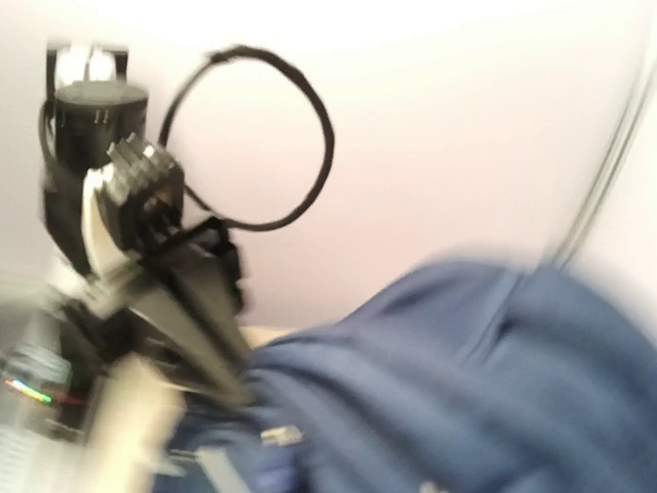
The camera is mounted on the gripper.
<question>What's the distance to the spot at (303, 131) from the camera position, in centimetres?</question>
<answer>about 74.4 centimetres</answer>
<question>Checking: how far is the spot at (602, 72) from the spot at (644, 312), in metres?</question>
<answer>about 0.386 metres</answer>
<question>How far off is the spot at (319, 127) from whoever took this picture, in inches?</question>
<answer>about 29.3 inches</answer>
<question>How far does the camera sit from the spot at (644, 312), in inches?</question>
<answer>about 28.3 inches</answer>
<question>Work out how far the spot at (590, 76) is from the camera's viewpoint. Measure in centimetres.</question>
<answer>about 76.6 centimetres</answer>
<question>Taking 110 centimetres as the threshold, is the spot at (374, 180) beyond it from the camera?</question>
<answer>no</answer>
